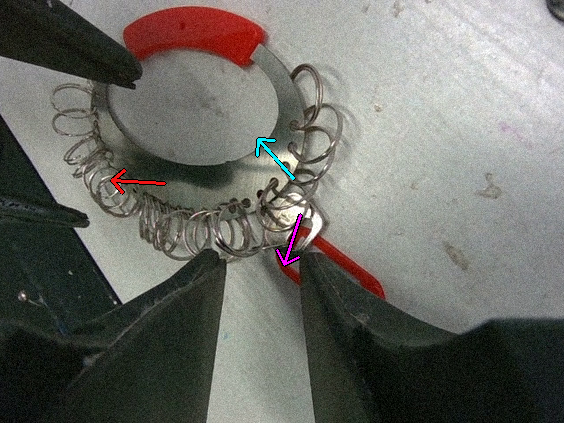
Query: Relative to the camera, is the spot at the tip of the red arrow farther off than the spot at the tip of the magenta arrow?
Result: yes
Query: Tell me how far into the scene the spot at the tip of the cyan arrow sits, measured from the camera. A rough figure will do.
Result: 160 millimeters
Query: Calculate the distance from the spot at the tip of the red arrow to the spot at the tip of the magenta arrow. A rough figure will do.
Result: 116 millimeters
